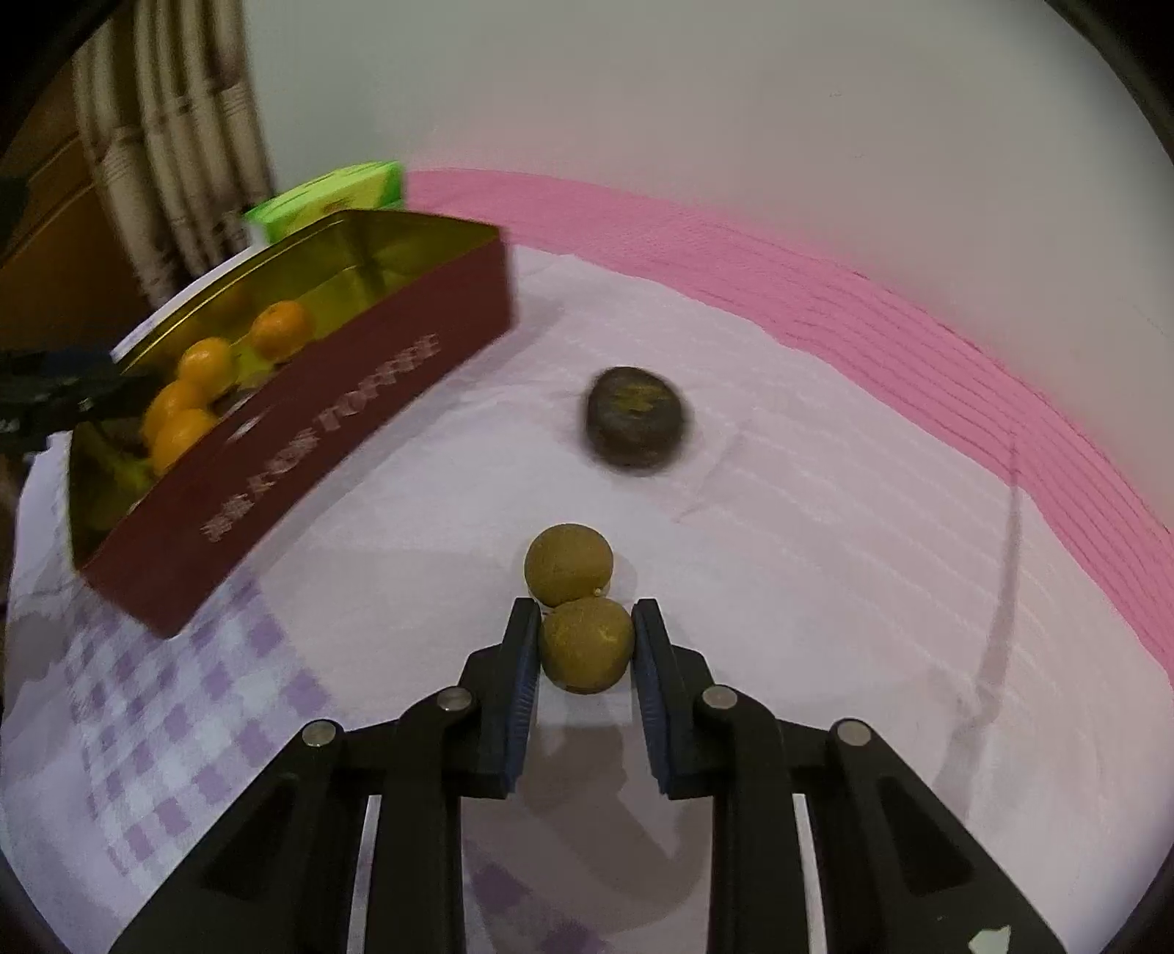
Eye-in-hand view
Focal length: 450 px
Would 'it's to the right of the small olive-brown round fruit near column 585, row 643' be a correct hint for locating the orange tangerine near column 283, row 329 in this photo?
No

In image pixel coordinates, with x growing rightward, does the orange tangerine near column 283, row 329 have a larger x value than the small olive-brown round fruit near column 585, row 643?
No

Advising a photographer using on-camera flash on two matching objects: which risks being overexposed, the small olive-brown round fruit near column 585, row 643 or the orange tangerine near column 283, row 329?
The small olive-brown round fruit

